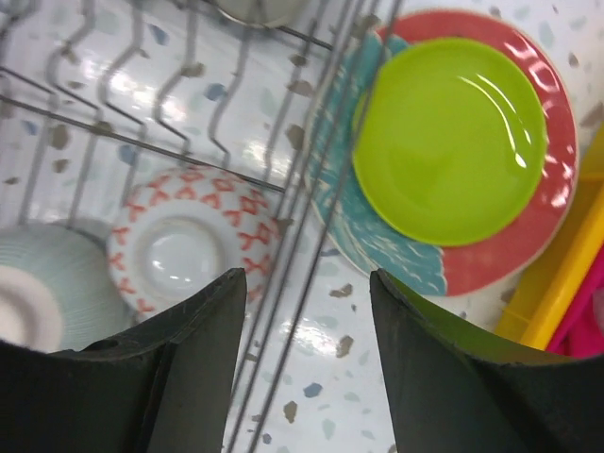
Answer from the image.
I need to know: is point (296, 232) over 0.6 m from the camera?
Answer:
no
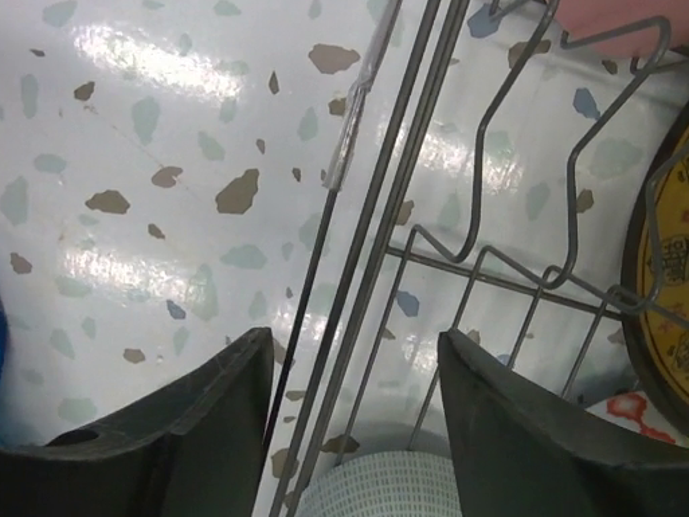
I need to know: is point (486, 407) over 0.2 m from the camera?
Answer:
no
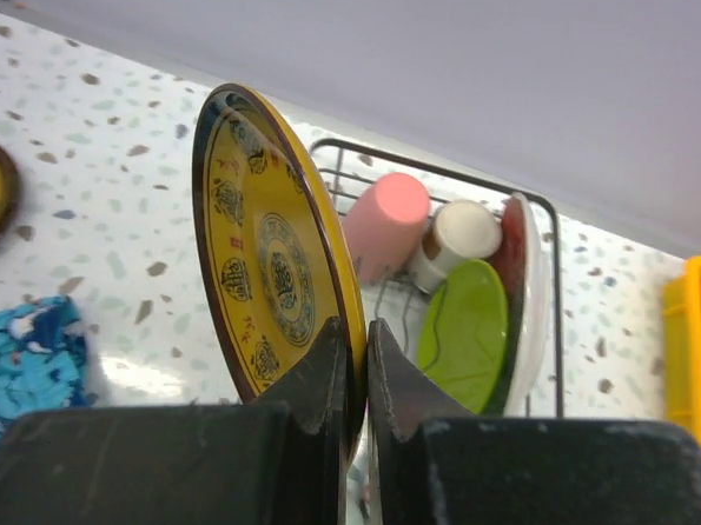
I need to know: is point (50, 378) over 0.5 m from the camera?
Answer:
no
